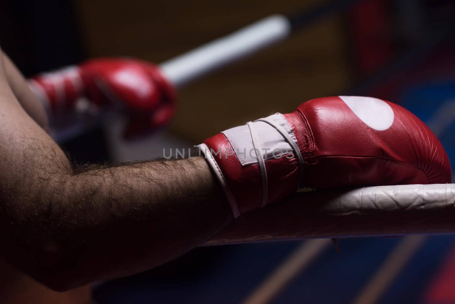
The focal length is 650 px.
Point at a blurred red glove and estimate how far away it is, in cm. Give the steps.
Pixel: (111, 91)
Opposite edges: (31, 80), (174, 99)
Apparent size = √((174 − 31)² + (99 − 80)²) = 144 px
Real size ≈ 29.5 cm
Distance = focal length × real size / apparent size = 650 × 29.5 / 144 = 133.2 cm
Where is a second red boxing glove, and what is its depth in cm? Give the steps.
Pixel: (325, 151)
Opposite edges: (209, 163), (438, 141)
Apparent size = √((438 − 209)² + (163 − 141)²) = 230 px
Real size ≈ 23.7 cm
Distance = focal length × real size / apparent size = 650 × 23.7 / 230 = 67.0 cm
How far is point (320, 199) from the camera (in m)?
0.67
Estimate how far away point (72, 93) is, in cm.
130.5
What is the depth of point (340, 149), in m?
0.66
